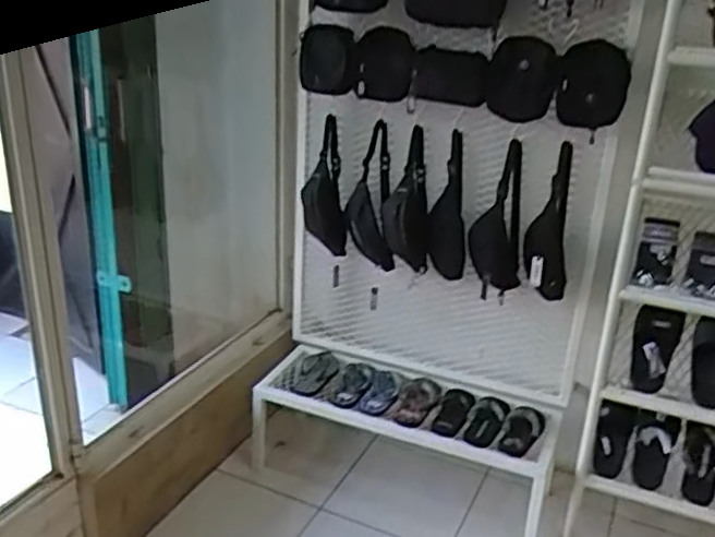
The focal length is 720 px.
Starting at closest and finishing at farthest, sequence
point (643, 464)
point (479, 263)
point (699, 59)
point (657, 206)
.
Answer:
point (699, 59), point (657, 206), point (643, 464), point (479, 263)

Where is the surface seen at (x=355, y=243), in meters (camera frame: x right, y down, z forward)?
(-0.005, -0.076, 2.237)

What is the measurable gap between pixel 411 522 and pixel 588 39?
56.53 inches

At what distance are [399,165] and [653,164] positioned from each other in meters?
0.729

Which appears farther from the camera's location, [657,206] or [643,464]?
[643,464]

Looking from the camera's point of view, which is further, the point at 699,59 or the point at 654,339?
the point at 654,339

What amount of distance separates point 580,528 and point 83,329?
1.823m

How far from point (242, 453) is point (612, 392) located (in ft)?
3.773

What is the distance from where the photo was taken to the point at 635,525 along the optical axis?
2183 millimetres

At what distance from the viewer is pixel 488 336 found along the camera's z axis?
2.227 metres

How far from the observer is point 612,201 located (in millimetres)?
1909

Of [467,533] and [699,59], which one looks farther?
[467,533]

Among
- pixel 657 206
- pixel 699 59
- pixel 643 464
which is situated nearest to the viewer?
pixel 699 59

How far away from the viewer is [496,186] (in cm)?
206.6

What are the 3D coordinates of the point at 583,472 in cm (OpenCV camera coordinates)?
(62.7, 56.4, 199.9)

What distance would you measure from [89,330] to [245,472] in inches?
32.48

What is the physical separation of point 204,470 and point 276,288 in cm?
65.9

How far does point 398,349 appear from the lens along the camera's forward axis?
92.48 inches

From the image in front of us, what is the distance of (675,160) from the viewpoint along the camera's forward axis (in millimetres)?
1650

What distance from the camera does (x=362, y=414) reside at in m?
2.178

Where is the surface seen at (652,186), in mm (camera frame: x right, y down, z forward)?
(702, -196, 1716)

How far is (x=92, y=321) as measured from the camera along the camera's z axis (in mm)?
2568

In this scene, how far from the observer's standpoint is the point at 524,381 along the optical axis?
87.95 inches
